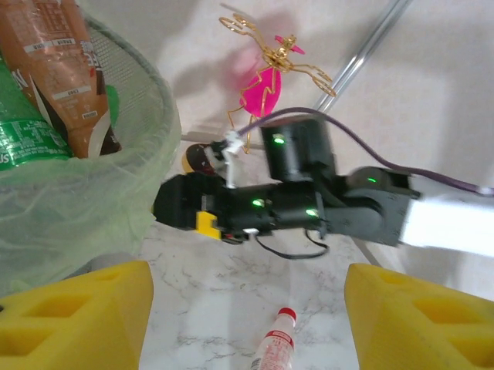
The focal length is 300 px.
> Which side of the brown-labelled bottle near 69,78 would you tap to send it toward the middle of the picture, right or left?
left
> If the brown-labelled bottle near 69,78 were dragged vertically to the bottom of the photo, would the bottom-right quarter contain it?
no
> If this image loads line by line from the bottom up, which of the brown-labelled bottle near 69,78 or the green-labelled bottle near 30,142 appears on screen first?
the green-labelled bottle
